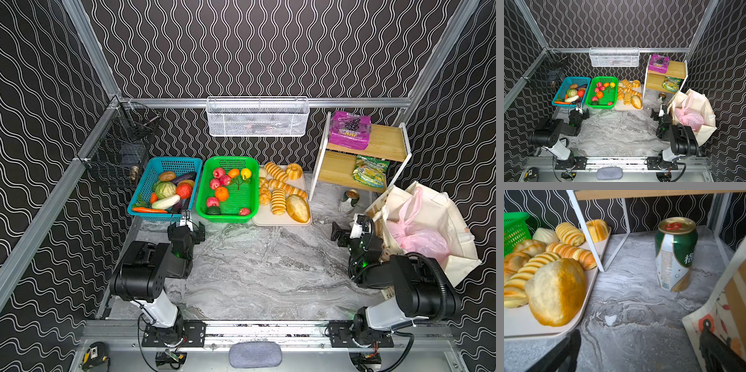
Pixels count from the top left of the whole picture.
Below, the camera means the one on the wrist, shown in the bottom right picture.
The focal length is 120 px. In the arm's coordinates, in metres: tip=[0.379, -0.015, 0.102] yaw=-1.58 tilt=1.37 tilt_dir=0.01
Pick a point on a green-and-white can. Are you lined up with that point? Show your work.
Green-and-white can: at (676, 253)
Where the gripper would land, going straight down: (645, 371)
Error right in the image ≈ 0.053 m
Error up in the image ≈ 0.103 m
Image right, in the arm's axes = (cos(yaw), sin(yaw)) = (cos(-1.58), sin(-1.58)) = (-0.009, -1.000)
Image up, in the arm's axes = (-sin(yaw), cos(yaw)) = (1.000, -0.009)
Move = error right × image right + error up × image up = 0.053 × (-0.009, -1.000) + 0.103 × (1.000, -0.009) = (0.103, -0.054) m
Goal = tip + move = (0.379, -0.015) + (0.103, -0.054) = (0.482, -0.069) m
Distance to move = √(0.103² + (-0.054)²) = 0.116 m
Lined up (within 0.02 m)? 0.116 ≥ 0.02, so no
